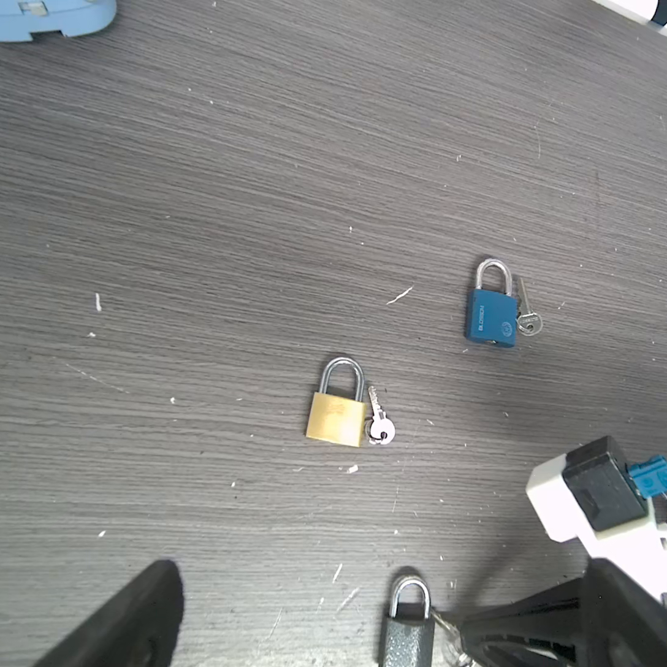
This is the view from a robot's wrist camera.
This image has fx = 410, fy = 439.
<question>A vertical partition drawn in the image halfway between the blue padlock seen at [490, 304] and the silver key seen at [380, 430] splits the picture in two. Which part holds the blue padlock seen at [490, 304]: left or right?</question>
<answer>right</answer>
<question>If a pan meant to centre the blue padlock seen at [490, 304] went the wrong way, which edge of the view would the blue padlock seen at [490, 304] drift toward, left or right?</question>
<answer>right</answer>
<question>If a gradient fades the image to black at its top edge, which of the blue padlock seen at [490, 304] or the black padlock seen at [408, 637] would be dimmed more?</question>
<answer>the blue padlock</answer>
